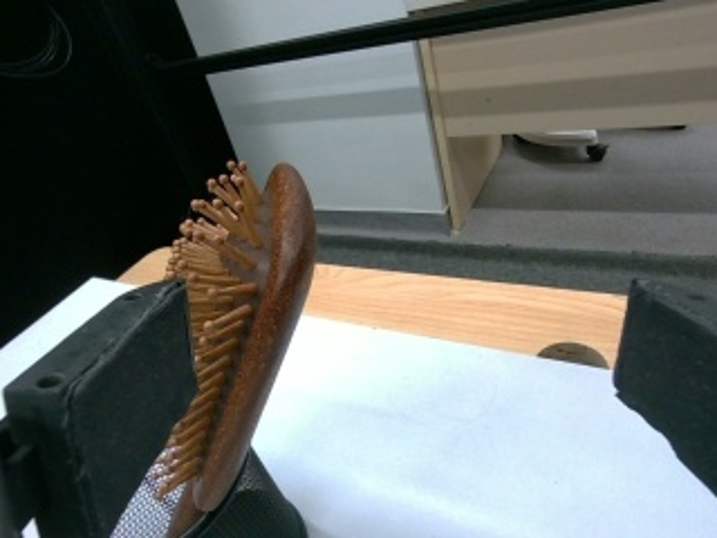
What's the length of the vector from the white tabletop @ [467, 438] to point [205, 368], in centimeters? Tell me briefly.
It's about 20.5 cm.

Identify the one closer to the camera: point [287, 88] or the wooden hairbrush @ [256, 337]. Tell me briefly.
It's the wooden hairbrush @ [256, 337].

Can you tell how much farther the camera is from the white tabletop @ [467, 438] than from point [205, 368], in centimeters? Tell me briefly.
15.2 cm farther.

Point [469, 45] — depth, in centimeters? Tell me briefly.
The camera is 121.8 cm from point [469, 45].

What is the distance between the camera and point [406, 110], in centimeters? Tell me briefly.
137.0 cm.

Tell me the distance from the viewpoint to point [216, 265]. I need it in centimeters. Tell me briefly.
Around 15.3 cm.

